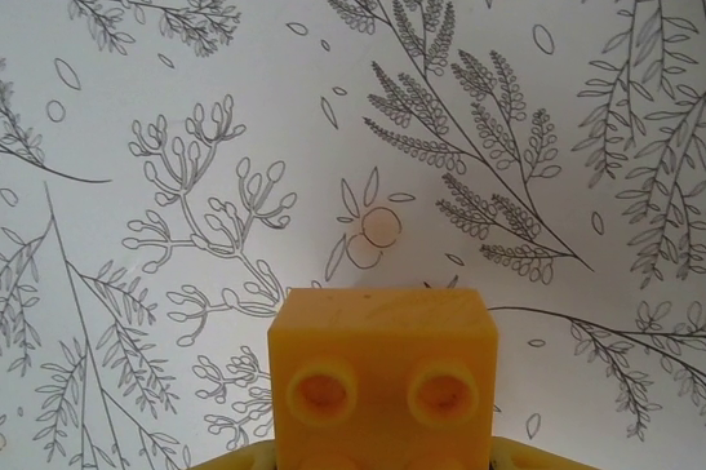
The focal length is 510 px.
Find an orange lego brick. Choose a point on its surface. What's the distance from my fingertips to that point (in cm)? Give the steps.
Where the fingertips would meet: at (381, 462), depth: about 9.3 cm
Orange lego brick: at (385, 373), depth: about 7.2 cm
Forward = object depth - fingertip depth = 7.2 - 9.3 = -2.1 cm
Right of the fingertips: about 0.0 cm
Down from the fingertips: about -2.1 cm
Distance = sqrt(forward^2 + right^2 + down^2) = sqrt((-2.1)^2 + 0.0^2 + (-2.1)^2) = 3.0 cm
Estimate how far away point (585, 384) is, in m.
0.129
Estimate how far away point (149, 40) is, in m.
0.141
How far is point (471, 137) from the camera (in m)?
0.129
